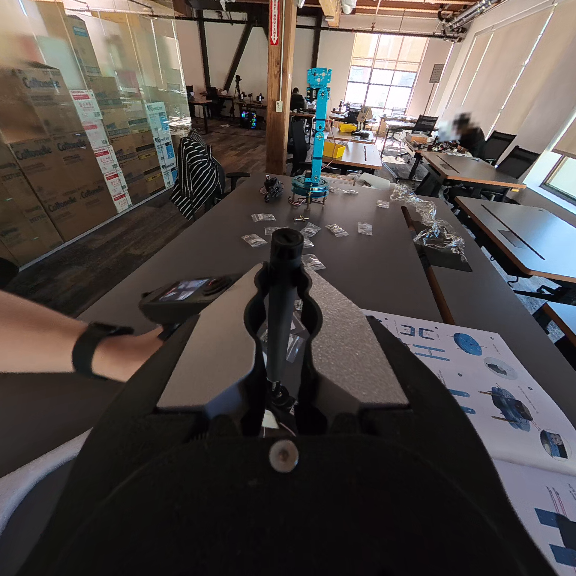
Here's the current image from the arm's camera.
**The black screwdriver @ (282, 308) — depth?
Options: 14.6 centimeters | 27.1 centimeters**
14.6 centimeters

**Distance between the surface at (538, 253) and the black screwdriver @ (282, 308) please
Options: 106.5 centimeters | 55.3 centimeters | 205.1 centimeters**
205.1 centimeters

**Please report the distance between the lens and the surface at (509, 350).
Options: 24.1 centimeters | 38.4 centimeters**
38.4 centimeters

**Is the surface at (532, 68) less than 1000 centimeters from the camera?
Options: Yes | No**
Yes

